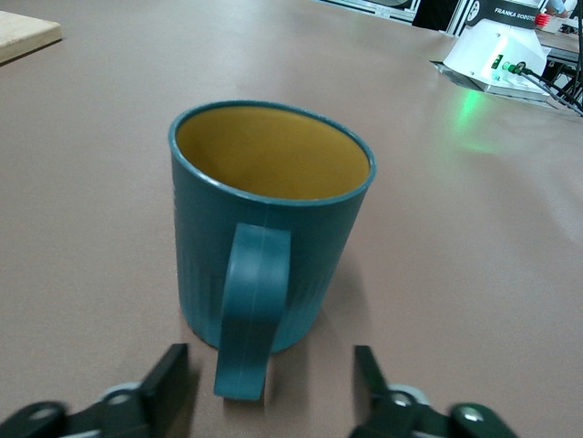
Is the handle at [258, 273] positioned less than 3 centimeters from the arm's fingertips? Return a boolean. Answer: False
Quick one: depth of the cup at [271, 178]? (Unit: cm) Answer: 18.2 centimeters.
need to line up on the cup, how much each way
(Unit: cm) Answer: Left: 0.1 centimeters, up: 8.3 centimeters.
